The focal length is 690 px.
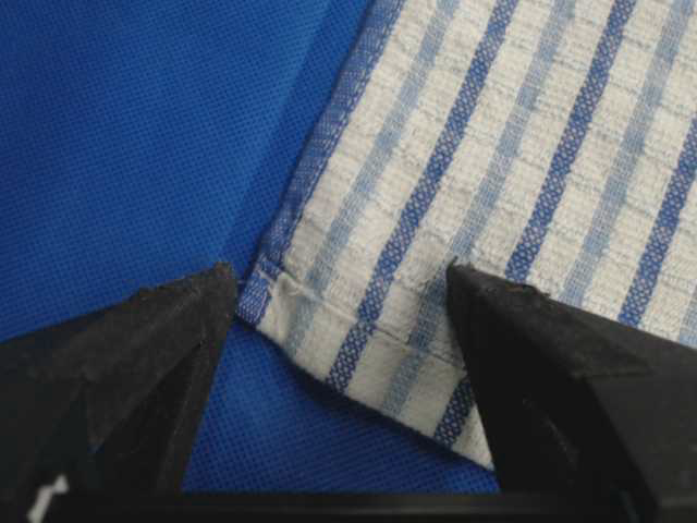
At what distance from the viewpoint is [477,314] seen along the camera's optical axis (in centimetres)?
14.3

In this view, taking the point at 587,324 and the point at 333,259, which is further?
the point at 333,259

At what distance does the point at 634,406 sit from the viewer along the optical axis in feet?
0.291

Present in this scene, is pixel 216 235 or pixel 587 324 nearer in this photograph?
pixel 587 324

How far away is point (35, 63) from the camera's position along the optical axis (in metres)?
0.179

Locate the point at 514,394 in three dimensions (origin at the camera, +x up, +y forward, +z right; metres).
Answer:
(-0.026, 0.132, 0.034)

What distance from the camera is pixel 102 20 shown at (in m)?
0.178

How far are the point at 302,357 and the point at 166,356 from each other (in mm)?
54

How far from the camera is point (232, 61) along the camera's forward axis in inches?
6.97

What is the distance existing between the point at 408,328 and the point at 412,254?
18 millimetres

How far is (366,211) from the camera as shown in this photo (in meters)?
0.168

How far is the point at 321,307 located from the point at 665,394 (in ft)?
0.299

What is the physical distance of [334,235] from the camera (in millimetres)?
168

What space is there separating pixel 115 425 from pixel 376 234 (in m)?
0.083

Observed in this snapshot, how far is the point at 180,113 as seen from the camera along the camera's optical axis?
0.580ft

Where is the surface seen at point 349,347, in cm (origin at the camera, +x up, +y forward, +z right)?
(-2.2, 16.7, 0.3)

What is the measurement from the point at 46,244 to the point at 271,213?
2.25 inches

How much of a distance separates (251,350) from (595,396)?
0.359ft

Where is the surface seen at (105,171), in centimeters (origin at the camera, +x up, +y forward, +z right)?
(2.2, 17.6, -5.9)

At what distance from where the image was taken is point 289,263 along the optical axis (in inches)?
6.73
